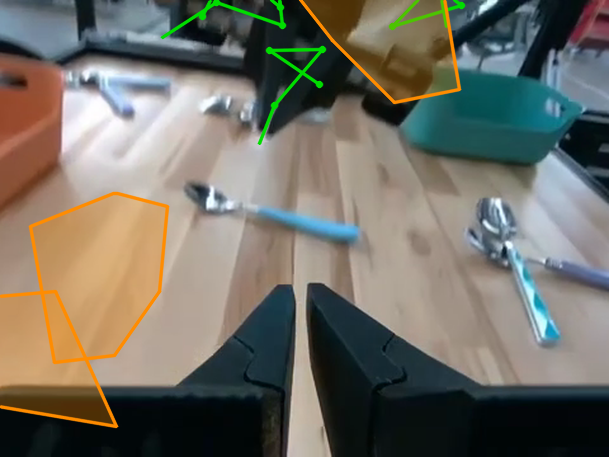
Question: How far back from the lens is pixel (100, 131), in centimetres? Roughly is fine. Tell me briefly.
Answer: I'd estimate 44 cm.

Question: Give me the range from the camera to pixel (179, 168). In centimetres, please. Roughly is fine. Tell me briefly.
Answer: Looks like 40 cm.

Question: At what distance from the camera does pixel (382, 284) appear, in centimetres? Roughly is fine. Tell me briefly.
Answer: Close to 31 cm.

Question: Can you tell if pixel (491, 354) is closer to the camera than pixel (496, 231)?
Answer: Yes

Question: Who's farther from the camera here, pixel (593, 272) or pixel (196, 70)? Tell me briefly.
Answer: Pixel (196, 70) lies farther out.

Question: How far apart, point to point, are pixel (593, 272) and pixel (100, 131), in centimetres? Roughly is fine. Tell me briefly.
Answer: 49 cm

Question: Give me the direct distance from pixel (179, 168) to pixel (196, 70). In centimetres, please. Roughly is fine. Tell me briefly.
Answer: About 34 cm, straight-line.

